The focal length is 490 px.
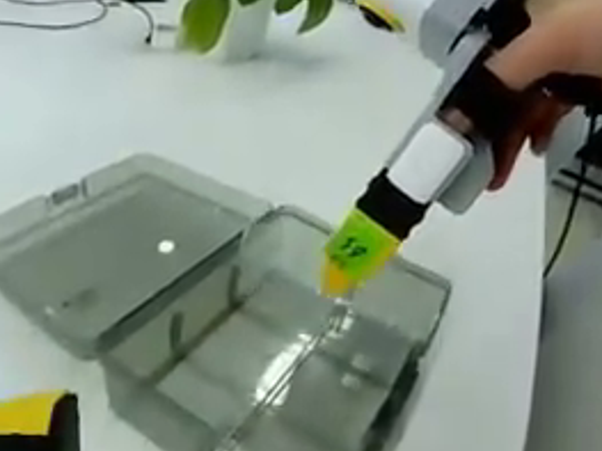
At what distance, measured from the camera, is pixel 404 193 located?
0.193 metres

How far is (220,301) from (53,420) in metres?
0.175

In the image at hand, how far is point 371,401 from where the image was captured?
0.239m

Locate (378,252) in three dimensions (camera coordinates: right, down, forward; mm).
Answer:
(33, 12, 206)

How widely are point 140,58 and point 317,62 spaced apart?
0.324m

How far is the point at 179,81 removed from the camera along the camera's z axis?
57.4 centimetres

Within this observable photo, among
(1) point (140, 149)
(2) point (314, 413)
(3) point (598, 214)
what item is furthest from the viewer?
(3) point (598, 214)

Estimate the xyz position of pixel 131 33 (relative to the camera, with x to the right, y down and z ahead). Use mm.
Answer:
(-283, -307, 710)

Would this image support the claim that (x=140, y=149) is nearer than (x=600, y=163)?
Yes

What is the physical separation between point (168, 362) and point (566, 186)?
3102 millimetres

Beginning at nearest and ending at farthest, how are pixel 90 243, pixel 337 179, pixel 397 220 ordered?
pixel 397 220 → pixel 90 243 → pixel 337 179

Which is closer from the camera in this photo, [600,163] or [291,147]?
[291,147]

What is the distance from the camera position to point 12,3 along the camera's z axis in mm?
752

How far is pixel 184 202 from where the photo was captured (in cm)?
31.0

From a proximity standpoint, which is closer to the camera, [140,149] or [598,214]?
[140,149]

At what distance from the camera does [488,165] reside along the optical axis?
193 mm

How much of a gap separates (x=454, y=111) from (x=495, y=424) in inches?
7.00

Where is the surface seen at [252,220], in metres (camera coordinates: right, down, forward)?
(-0.028, -0.003, 0.276)

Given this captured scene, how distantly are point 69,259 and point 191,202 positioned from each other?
0.098 metres

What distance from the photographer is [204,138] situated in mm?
455

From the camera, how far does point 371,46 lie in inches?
42.10

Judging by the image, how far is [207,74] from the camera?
619 mm

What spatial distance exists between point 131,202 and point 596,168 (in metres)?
3.046
